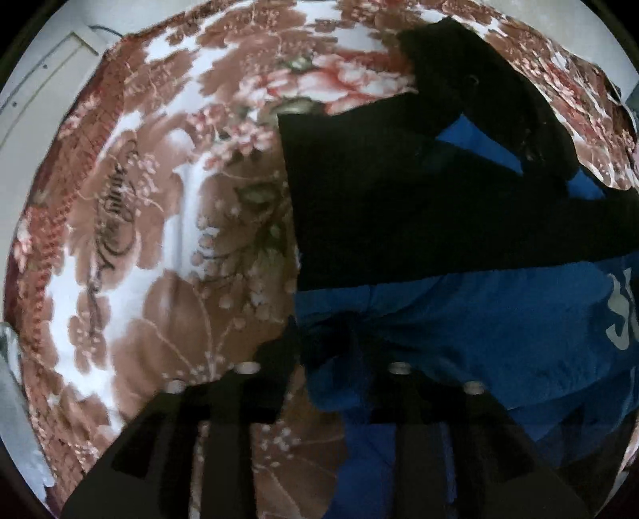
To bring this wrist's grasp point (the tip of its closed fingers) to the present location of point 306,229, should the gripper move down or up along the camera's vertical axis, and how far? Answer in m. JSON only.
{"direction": "up", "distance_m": 0.054}

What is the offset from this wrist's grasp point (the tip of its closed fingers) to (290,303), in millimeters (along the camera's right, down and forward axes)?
(-20, -9, 20)

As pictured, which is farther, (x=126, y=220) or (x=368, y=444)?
(x=126, y=220)

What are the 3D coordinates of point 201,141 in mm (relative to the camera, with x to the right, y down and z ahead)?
(-115, -115, 191)

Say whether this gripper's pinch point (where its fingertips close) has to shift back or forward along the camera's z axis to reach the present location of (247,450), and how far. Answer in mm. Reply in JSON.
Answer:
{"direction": "back", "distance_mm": 85}

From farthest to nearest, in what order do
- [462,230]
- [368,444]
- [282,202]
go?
[282,202]
[462,230]
[368,444]

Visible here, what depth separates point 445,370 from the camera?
11.7 cm

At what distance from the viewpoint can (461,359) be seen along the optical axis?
120 mm

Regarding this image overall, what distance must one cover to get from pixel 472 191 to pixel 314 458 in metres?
0.207

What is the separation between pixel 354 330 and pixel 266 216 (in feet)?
0.353

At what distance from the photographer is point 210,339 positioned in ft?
0.476

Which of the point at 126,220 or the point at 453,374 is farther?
the point at 126,220

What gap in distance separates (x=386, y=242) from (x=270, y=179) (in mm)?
103

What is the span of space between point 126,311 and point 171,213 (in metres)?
0.091

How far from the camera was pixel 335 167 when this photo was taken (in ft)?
0.465

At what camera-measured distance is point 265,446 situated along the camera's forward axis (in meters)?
0.122

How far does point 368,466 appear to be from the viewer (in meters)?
0.105

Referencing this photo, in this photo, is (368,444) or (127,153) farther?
(127,153)

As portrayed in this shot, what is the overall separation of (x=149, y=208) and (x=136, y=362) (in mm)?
132

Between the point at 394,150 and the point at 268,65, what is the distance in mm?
224

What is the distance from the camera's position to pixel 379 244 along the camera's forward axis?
0.132m

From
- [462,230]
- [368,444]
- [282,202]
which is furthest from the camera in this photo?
[282,202]

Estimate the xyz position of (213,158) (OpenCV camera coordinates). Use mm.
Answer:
(-97, -91, 185)

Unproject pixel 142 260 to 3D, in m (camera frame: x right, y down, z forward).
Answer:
(-0.150, -0.002, 0.163)

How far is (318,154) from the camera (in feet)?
0.473

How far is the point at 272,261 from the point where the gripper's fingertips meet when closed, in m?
0.057

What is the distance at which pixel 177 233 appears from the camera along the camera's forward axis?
16.7 centimetres
